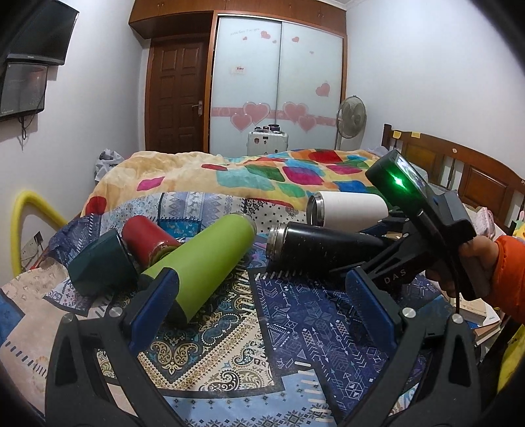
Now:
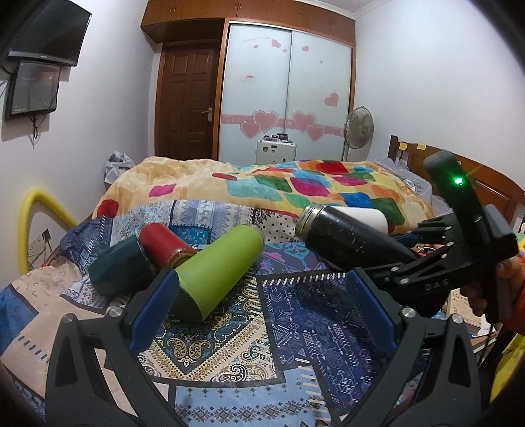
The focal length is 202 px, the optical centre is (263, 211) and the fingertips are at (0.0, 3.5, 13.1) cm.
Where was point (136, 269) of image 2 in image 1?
[116, 266]
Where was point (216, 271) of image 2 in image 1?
[200, 265]
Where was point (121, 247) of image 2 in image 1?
[100, 243]
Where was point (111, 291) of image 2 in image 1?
[93, 291]
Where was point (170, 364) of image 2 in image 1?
[154, 371]
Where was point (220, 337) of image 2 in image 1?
[208, 340]
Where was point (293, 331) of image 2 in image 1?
[290, 330]
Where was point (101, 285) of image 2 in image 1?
[82, 285]
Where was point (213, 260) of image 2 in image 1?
[197, 252]
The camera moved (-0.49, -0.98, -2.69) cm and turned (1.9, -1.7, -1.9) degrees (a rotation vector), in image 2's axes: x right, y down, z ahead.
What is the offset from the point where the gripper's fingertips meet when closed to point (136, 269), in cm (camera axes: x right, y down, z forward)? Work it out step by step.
Match in image 1: (116, 266)
Lens distortion: too large to triangulate
Depth ≈ 20.7 cm
Right of the camera ≈ -15.8 cm
Down from the camera ≈ 7.1 cm
From the fingertips = (right, down, depth) − fingertips = (-15.8, 7.1, 20.7) − (0.0, 3.5, 13.1) = (-15.8, 3.6, 7.6) cm
Between the fingers? no
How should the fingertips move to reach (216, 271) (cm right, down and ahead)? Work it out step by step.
Match in image 1: (200, 265)
Lens distortion: small
Corrected for the turn = (200, 265) rotated by (-1.9, 1.7, 1.9) degrees = (204, 270)
Shift in x = 204 − 216 = -12 px
Pixels from centre = 204 − 263 = -59 px
Depth = (focal length × move right − pixels from centre × move ahead) / shift = (202 × (-0.49) − (-59) × (-2.69)) / (-12) = (-98.98 − 158.71) / (-12) = -257.69 / (-12) = 21.5 cm
Right of the camera ≈ -5.3 cm
Down from the camera ≈ 6.7 cm
From the fingertips = (right, down, depth) − fingertips = (-5.3, 6.7, 21.5) − (0.0, 3.5, 13.1) = (-5.3, 3.2, 8.4) cm
Between the fingers? no
